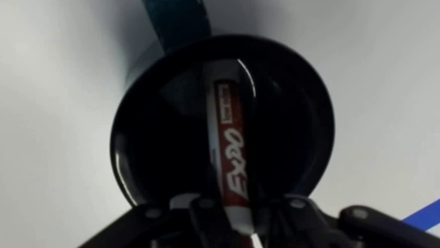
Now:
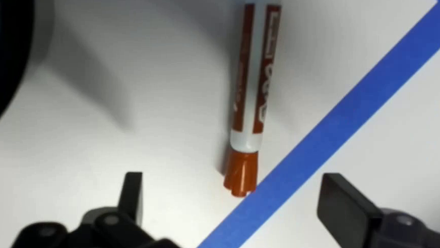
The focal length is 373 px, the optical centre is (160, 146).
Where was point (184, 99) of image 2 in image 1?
hidden
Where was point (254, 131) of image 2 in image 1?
moved
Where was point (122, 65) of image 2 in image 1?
hidden
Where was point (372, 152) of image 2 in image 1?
hidden
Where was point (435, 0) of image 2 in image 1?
out of view
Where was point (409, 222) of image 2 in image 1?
on the gripper
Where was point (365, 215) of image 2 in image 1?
on the gripper
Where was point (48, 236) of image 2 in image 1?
on the gripper
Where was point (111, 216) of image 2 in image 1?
on the gripper
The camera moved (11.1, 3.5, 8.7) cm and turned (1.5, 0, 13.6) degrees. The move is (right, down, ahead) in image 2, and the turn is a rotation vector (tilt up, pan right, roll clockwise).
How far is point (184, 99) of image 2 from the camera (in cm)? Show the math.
Match in image 1: hidden, so can't triangulate
Estimated depth ≈ 19.8 cm
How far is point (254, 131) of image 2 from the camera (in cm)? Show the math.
Match in image 1: it moved, so can't triangulate
Estimated depth ≈ 20.2 cm
